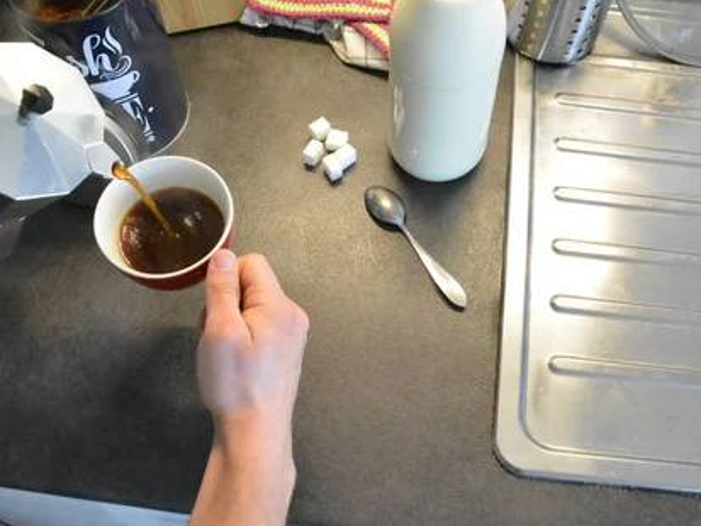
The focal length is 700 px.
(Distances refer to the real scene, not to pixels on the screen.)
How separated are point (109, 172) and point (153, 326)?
0.52 ft

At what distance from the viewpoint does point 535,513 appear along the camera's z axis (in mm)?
573

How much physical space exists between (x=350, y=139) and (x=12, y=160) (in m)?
0.34

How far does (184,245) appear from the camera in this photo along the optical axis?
61 centimetres

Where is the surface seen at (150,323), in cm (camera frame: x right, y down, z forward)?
(-19, 6, 66)

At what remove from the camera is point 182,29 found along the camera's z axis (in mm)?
812

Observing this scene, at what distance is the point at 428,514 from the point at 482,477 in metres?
0.06

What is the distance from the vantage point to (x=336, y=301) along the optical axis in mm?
666

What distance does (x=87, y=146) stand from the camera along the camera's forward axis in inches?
21.8

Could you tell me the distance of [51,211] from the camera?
72 centimetres

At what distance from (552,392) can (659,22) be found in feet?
1.51

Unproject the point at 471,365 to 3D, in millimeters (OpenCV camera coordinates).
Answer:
(110, 94, 631)

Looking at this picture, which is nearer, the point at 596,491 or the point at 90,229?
the point at 596,491

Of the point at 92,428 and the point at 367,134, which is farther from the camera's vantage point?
the point at 367,134

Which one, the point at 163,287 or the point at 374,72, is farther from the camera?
the point at 374,72

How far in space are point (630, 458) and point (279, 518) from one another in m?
0.30

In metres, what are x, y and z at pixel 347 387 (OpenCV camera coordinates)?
(0.00, 0.11, 0.63)

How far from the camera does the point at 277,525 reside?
1.74 ft

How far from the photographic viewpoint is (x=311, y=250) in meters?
0.69

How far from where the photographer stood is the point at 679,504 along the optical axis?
574mm

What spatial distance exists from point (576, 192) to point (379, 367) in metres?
0.28
